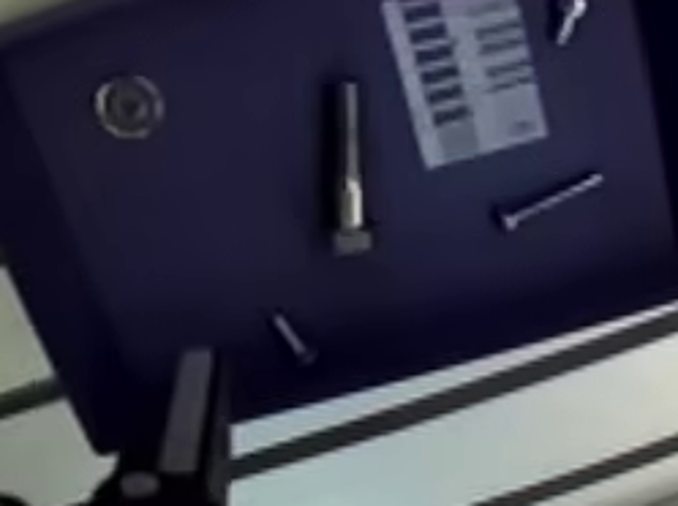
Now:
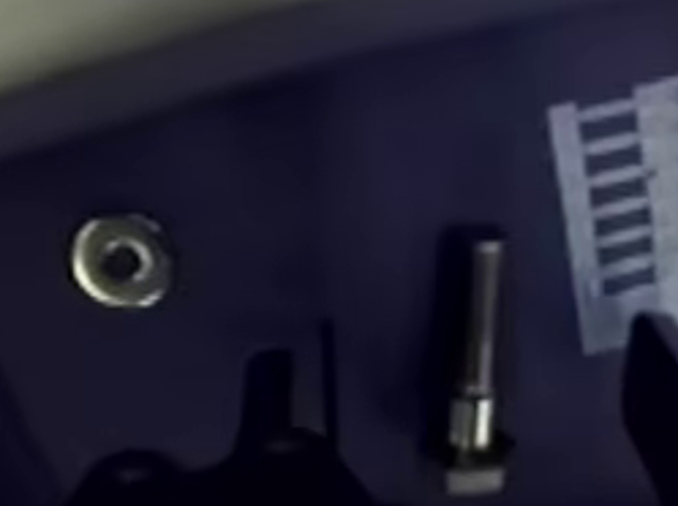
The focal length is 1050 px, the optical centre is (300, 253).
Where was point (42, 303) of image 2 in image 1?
[79, 136]
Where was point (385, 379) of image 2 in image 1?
[295, 184]
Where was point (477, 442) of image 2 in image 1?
[354, 220]
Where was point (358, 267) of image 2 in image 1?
[272, 107]
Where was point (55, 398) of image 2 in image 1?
[85, 204]
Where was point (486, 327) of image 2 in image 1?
[351, 138]
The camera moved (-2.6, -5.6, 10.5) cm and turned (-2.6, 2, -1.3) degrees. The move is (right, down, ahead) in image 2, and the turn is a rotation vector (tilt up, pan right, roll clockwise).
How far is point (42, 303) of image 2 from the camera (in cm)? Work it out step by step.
Same point in image 1: (79, 136)
Lens distortion: too large to triangulate
Estimated depth ≈ 18.0 cm
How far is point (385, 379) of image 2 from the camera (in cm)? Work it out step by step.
Same point in image 1: (295, 184)
Lens distortion: small
Without the rotation = (295, 184) rotated by (2.6, -2, 1.3) degrees = (260, 135)
Disparity in y = 135 - 379 = -244 px
Pixels from centre = 135 - 253 = -118 px
Depth = (focal length * move down - pixels from centre * move ahead) / disparity = (1050 * (-5.6) - (-118) * 10.5) / (-244) = (-5880 - (-1239)) / (-244) = -4641 / (-244) = 19.0 cm
